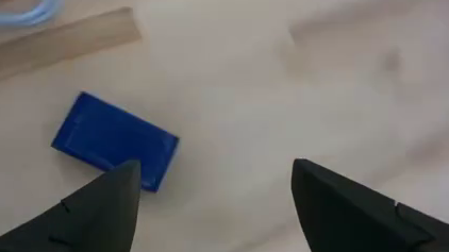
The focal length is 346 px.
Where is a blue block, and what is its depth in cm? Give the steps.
Pixel: (115, 142)
Edge pixels: (65, 118), (168, 166)
Apparent size = √((168 − 65)² + (166 − 118)²) = 114 px
True size ≈ 6.0 cm
Depth = focal length × true size / apparent size = 346 × 6.0 / 114 = 18.2 cm
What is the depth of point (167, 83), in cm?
20.6
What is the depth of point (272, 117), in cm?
21.4
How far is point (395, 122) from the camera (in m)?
0.227
